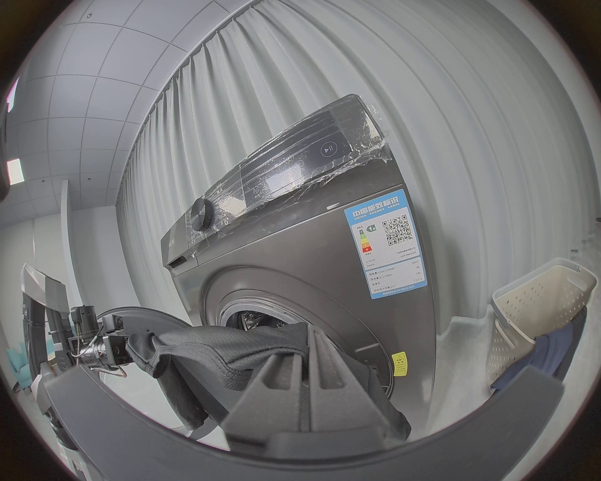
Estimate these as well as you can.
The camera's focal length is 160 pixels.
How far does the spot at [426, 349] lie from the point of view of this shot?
15.7 centimetres.
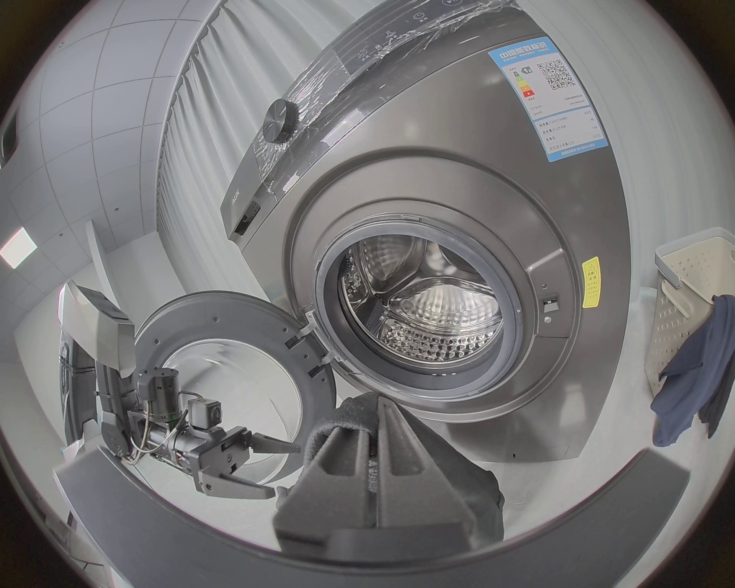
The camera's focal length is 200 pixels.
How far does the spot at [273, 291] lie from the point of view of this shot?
40.8 centimetres.
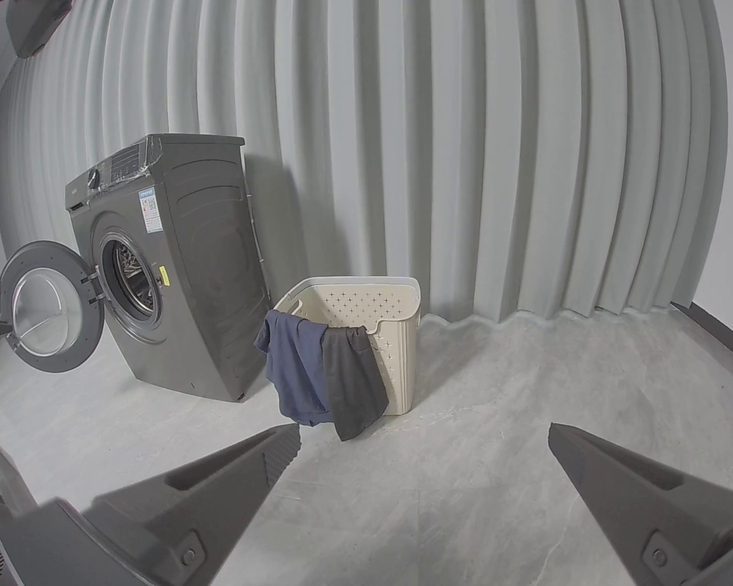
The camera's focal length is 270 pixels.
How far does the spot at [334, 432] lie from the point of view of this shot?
73.5 centimetres.
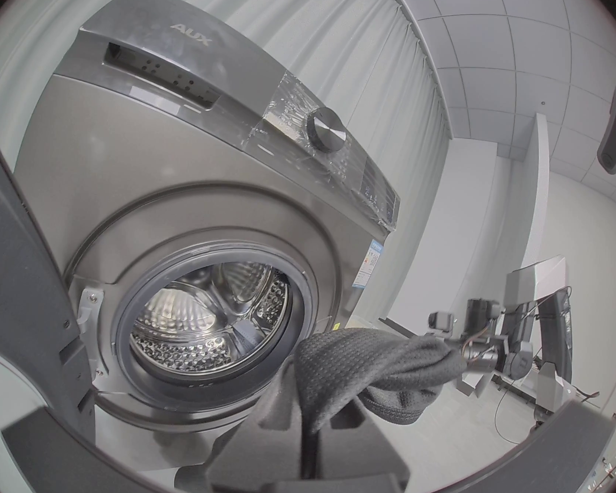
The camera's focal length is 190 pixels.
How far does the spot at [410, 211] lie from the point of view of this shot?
180.0 centimetres.
